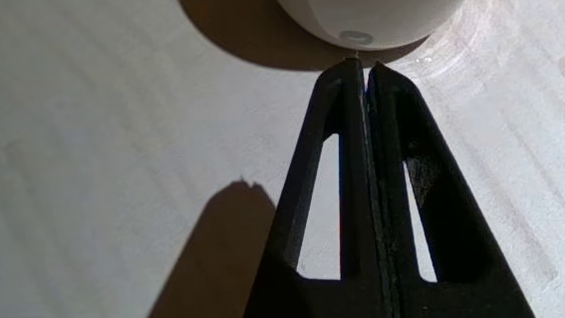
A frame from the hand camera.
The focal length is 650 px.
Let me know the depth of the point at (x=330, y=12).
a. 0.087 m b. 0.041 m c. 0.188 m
c
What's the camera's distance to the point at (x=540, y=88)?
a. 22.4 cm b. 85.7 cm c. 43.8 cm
a
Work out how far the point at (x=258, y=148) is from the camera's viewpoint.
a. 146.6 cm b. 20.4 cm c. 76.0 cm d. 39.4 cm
b
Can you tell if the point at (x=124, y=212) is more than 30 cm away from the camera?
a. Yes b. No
b
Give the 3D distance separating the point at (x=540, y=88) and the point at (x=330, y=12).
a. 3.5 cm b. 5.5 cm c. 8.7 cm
c
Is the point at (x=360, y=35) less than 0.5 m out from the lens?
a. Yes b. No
a
